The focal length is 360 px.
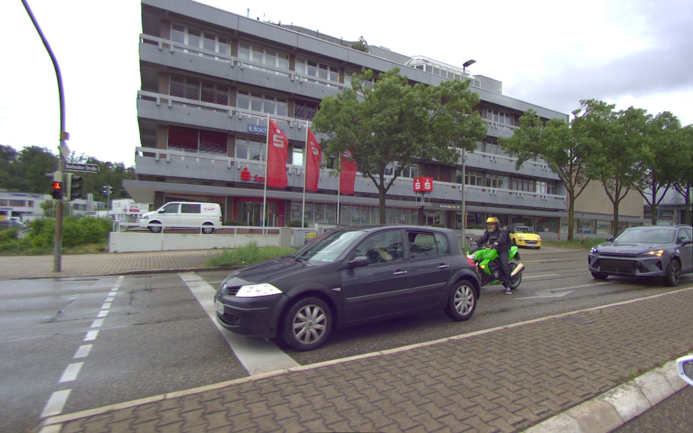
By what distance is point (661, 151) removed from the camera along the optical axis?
28844 mm

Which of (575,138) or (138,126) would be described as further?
(138,126)

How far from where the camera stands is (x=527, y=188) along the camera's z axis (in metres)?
47.8

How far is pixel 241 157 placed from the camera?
1114 inches

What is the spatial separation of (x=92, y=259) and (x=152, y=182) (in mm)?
12902

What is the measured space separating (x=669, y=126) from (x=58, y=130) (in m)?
39.5

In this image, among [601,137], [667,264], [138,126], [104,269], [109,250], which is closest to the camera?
[667,264]

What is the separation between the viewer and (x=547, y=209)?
154ft

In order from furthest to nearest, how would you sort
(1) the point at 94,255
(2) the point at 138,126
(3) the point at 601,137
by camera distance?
(2) the point at 138,126, (3) the point at 601,137, (1) the point at 94,255

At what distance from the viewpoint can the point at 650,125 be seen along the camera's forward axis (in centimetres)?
2821

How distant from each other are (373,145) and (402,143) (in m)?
1.53

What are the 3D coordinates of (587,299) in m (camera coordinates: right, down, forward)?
(4.57, 1.48, 6.82)

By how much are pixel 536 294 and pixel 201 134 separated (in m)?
26.9

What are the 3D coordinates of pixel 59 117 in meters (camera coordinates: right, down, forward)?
(-9.30, -3.14, 11.39)

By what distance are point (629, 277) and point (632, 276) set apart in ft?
1.01

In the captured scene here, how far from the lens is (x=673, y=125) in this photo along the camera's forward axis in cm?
2879

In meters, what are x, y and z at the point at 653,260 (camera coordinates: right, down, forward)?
(7.52, 0.99, 8.79)

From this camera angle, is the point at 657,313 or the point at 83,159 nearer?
the point at 657,313

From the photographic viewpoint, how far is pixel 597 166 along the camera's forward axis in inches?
980

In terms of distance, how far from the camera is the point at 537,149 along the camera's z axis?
27.9 m

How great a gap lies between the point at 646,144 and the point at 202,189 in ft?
116

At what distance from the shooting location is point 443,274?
5387 mm

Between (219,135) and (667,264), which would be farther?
(219,135)
